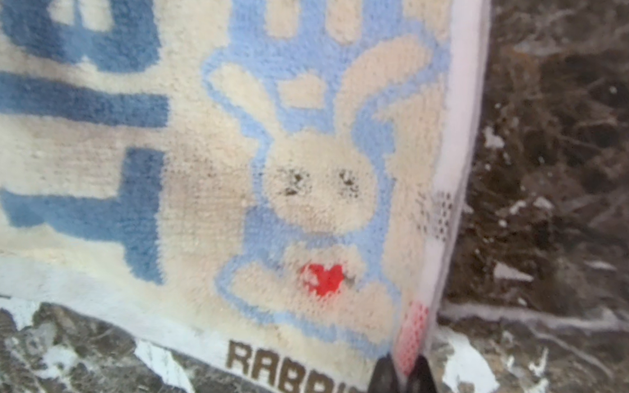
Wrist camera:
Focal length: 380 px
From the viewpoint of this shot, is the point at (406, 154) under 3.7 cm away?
No
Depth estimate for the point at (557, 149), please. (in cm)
7.9 cm
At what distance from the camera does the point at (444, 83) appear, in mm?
78 mm
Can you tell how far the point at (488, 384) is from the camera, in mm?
108 mm
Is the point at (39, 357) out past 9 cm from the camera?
Yes
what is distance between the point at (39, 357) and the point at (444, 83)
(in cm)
18.4 cm
